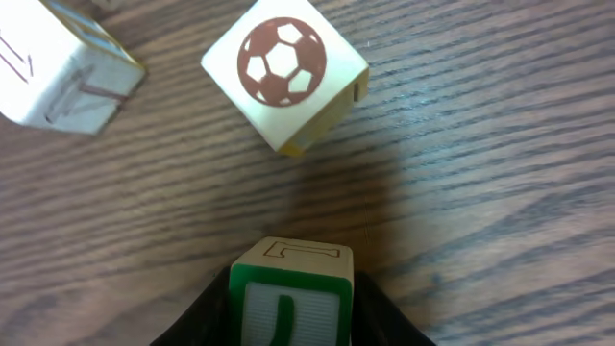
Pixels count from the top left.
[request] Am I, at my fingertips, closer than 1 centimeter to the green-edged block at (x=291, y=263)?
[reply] No
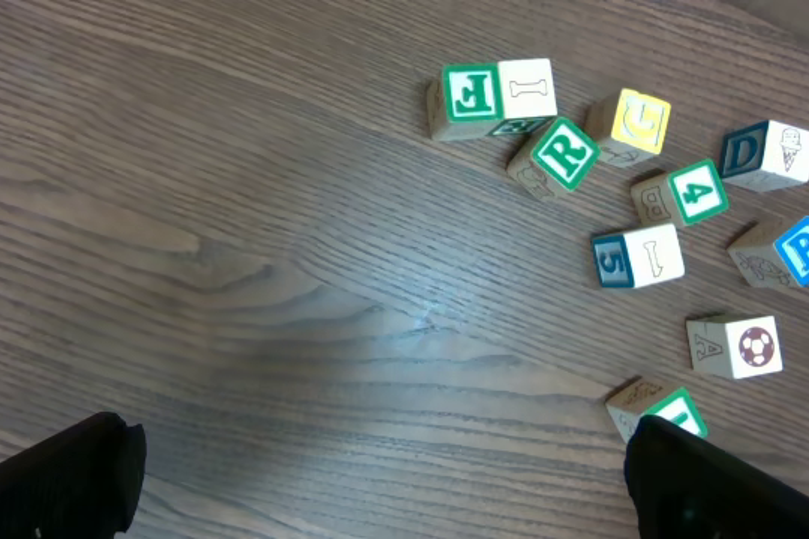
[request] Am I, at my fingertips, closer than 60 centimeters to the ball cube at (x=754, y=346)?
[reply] Yes
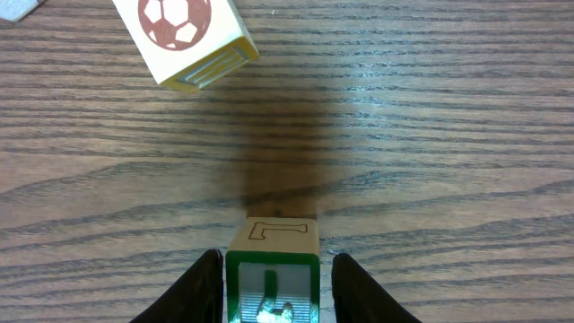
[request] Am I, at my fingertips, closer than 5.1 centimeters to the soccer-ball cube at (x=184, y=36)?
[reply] No
